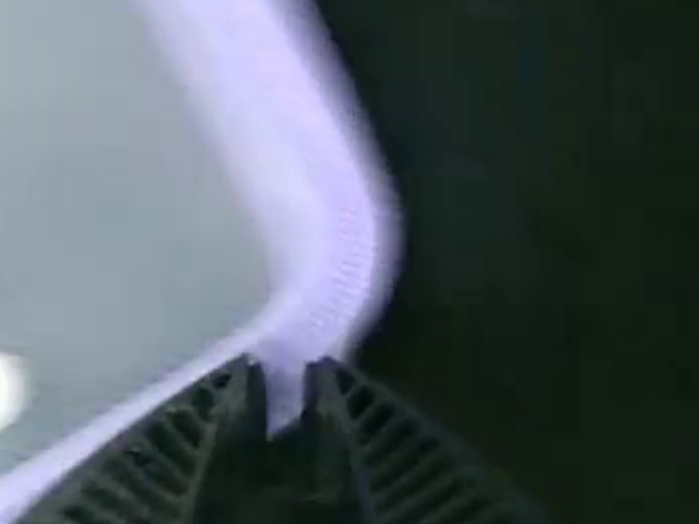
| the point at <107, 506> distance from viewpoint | 4.1 inches |
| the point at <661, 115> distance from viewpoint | 7.8 inches |
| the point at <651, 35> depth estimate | 7.8 inches |
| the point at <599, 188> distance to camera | 7.7 inches |
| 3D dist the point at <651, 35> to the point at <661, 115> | 0.7 inches |
